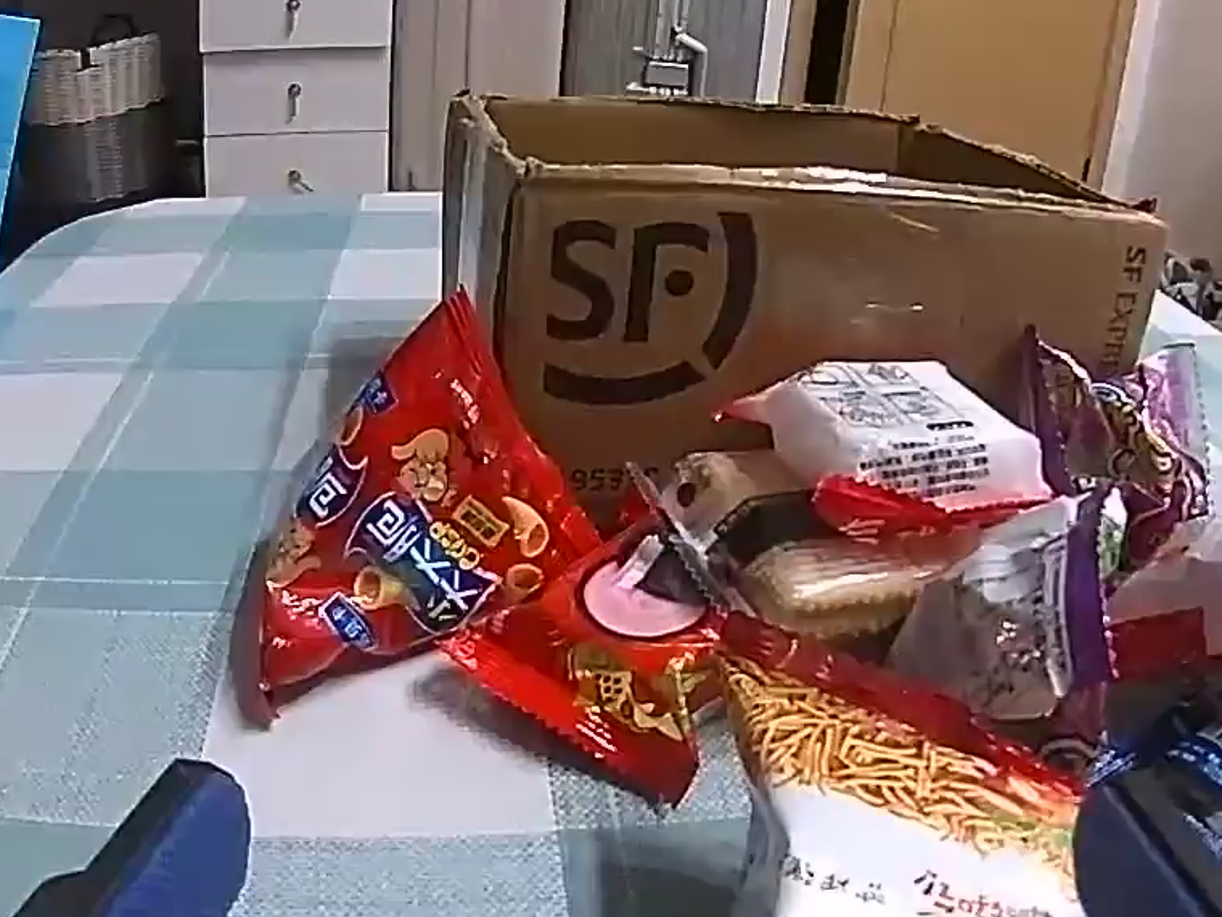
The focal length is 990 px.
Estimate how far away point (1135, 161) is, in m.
2.967
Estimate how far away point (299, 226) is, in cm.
64.8
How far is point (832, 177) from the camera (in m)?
0.298
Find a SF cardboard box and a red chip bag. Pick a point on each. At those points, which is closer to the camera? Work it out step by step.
SF cardboard box: at (656, 264), depth ≈ 29.5 cm
Red chip bag: at (603, 657), depth ≈ 25.4 cm
Comparison: 25.4 < 29.5
Answer: red chip bag
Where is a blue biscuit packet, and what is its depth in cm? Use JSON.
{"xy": [1211, 766], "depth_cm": 24.3}
